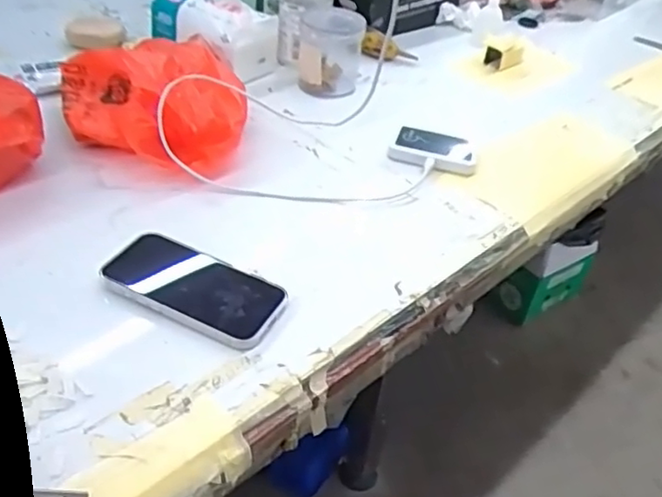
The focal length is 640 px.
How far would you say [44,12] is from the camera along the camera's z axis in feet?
3.15

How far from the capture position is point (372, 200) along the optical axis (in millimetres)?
669

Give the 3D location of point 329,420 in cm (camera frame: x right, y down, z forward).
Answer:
(-0.1, 14.4, 53.8)

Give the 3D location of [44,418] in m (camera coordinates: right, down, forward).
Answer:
(-0.193, 0.114, 0.433)

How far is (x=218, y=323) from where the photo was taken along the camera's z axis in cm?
50.9

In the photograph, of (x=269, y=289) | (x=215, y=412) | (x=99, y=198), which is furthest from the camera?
(x=99, y=198)

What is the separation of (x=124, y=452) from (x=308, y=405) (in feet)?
0.45

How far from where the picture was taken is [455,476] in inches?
49.57

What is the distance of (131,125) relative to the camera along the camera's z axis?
0.64 metres

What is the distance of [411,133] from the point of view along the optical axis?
0.76 meters

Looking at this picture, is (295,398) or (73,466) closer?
(73,466)

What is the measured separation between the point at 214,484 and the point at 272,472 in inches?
31.80

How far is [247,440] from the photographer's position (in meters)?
0.45

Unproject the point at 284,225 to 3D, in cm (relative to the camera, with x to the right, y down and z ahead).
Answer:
(-4.9, -2.4, 66.9)

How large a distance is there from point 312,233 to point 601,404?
106.5 cm

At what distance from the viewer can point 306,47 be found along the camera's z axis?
864 millimetres

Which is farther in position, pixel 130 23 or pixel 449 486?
pixel 449 486

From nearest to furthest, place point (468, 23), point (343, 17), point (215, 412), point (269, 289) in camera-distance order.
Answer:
point (215, 412), point (269, 289), point (343, 17), point (468, 23)

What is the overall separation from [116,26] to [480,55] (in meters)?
0.54

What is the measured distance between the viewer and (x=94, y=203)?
621 millimetres

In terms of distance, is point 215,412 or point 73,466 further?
point 215,412

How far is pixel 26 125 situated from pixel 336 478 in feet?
2.88

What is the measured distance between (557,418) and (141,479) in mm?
1195
